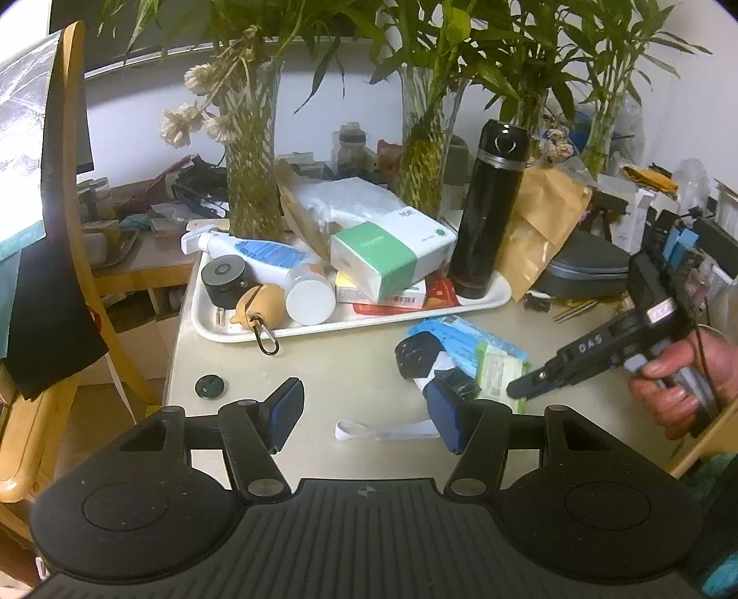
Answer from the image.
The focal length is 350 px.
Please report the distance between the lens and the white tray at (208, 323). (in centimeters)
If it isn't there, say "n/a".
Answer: 37.2 cm
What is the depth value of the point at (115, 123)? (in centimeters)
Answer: 69.1 cm
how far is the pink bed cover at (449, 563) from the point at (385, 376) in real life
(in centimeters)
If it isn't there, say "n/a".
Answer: n/a
